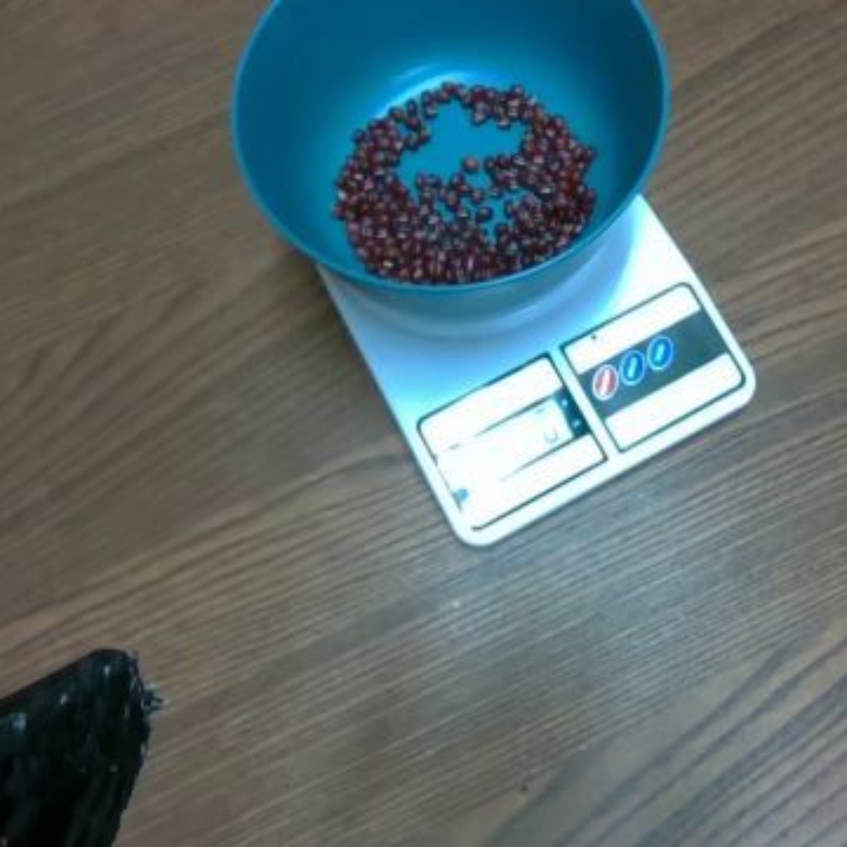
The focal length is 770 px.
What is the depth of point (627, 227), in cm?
36.1
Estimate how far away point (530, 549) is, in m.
0.34
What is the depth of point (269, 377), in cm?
37.3
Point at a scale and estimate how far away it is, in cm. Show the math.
Pixel: (544, 391)
Endpoints: (392, 413), (685, 263)
Span in the image = sqrt((685 - 392)^2 + (413 - 263)^2) = 329 px
True span: about 15.2 cm
Distance = focal length * true span / span in the image = 770 * 15.2 / 329 = 35.6 cm
